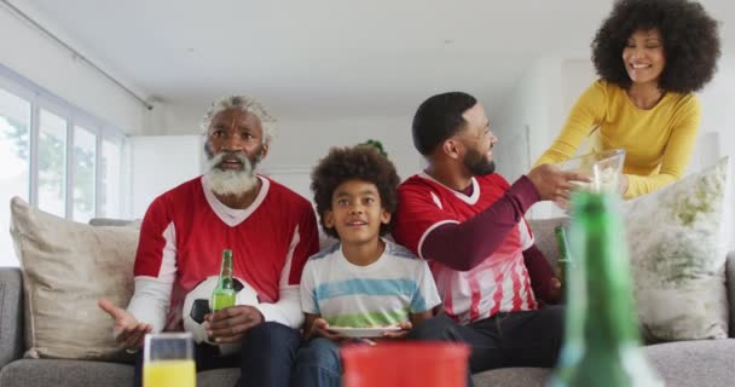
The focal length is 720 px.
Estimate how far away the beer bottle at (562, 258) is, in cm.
190.6
